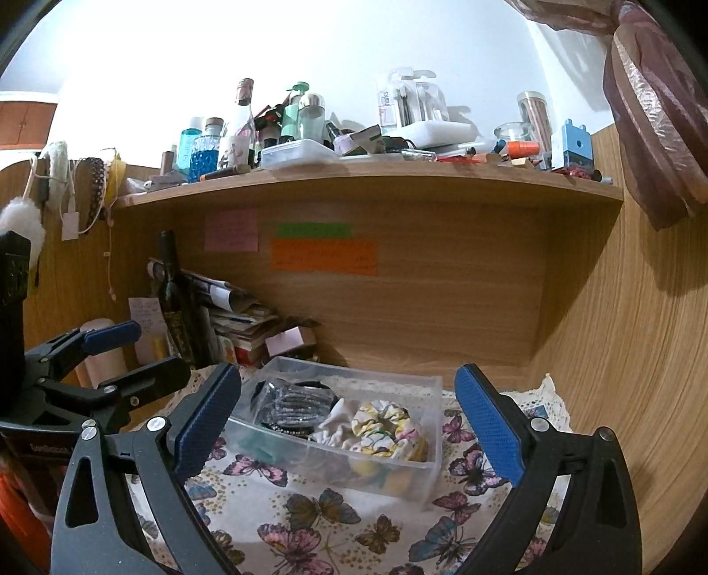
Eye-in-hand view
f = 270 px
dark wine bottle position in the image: 175,301
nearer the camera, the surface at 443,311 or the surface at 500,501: The surface at 500,501
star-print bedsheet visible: No
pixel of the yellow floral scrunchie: 382,424
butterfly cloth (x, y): 336,521
